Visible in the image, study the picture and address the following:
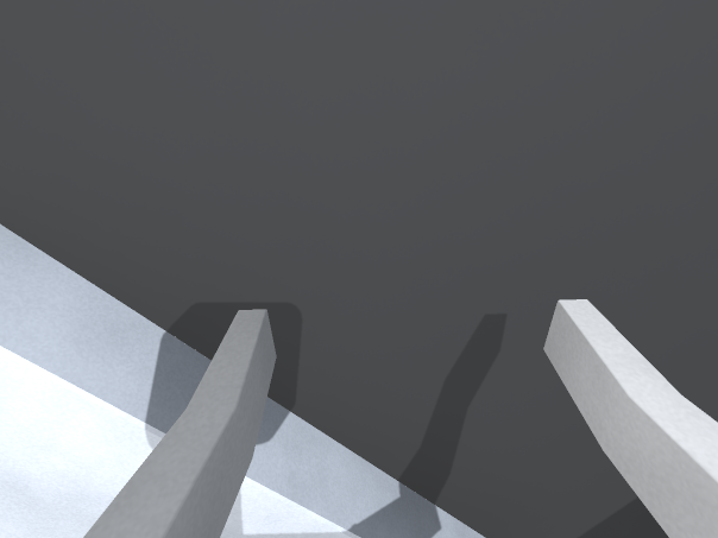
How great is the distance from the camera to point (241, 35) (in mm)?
71

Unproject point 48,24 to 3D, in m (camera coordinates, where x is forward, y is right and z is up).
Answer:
(0.070, -0.057, 0.045)

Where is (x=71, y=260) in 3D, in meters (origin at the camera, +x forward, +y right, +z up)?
(0.095, -0.071, 0.002)

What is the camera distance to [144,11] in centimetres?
6.9

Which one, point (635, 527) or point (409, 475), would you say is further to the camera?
point (635, 527)

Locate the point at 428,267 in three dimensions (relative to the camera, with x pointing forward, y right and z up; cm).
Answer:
(9.8, 1.8, 0.0)

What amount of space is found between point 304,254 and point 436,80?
49mm

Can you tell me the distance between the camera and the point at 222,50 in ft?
0.238

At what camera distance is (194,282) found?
0.099m

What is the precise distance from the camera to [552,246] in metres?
0.096

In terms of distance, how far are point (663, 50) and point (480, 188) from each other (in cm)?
4.1

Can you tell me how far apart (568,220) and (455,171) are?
3.1 cm

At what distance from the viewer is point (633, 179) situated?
87 mm

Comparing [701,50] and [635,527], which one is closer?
[701,50]

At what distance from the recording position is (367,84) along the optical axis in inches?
2.99

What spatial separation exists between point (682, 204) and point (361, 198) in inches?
2.95

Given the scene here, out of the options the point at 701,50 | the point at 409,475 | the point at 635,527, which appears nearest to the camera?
the point at 701,50

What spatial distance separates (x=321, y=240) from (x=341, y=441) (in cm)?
7.8

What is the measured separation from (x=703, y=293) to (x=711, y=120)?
48 millimetres

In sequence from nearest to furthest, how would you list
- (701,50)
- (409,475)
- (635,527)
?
(701,50)
(409,475)
(635,527)

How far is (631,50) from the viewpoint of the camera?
0.242ft

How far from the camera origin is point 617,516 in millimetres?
162

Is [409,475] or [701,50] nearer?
[701,50]
